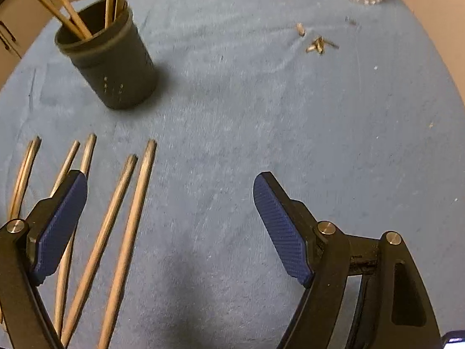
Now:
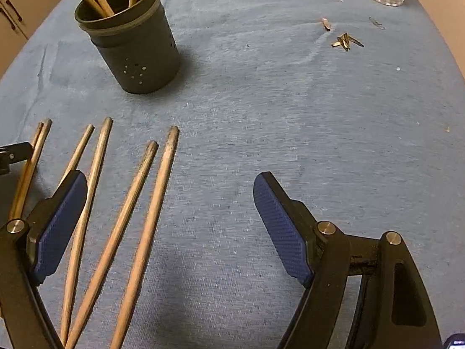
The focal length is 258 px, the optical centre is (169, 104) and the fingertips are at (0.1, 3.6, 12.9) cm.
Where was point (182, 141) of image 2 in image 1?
[159, 153]
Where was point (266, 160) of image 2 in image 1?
[239, 168]
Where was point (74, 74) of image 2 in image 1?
[62, 93]
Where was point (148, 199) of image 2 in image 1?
[129, 209]
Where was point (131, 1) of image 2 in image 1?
[107, 23]
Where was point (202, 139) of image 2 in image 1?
[178, 151]
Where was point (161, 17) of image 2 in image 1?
[134, 36]
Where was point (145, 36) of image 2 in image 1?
[121, 55]
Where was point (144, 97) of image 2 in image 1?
[125, 112]
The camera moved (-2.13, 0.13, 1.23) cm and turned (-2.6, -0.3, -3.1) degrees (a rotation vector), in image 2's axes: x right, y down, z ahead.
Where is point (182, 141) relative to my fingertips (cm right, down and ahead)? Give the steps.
Same point in image 1: (159, 153)
Lens distortion: small
Without the rotation = (159, 153) rotated by (2.6, 0.3, 3.1) degrees = (158, 140)
Parallax in x = 158 - 182 = -24 px
Pixels from centre = 158 - 169 = -11 px
Depth = (focal length * move right - pixels from centre * move ahead) / parallax = (258 * (-2.13) - (-11) * 1.23) / (-24) = (-549.54 - (-13.53)) / (-24) = -536.01 / (-24) = 22.3 cm
Right of the camera = (x - centre x) * depth / focal length = (182 - 169) * 22.3 / 258 = 1.1 cm
Down from the camera = (y - centre y) * depth / focal length = (141 - 104) * 22.3 / 258 = 3.2 cm
From the fingertips = (right, down, depth) - fingertips = (1.1, 3.2, 22.3) - (0.1, 3.6, 12.9) = (1.0, -0.4, 9.4) cm
Is that point where the fingertips would close? no
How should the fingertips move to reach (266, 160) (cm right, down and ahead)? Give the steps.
Same point in image 1: (239, 168)
Lens distortion: too large to triangulate
Depth by eye ~ 19.1 cm
Right of the camera ~ 7.6 cm
Down from the camera ~ 4.4 cm
From the fingertips = (right, down, depth) - fingertips = (7.6, 4.4, 19.1) - (0.1, 3.6, 12.9) = (7.5, 0.8, 6.2) cm
Is that point where the fingertips would close? no
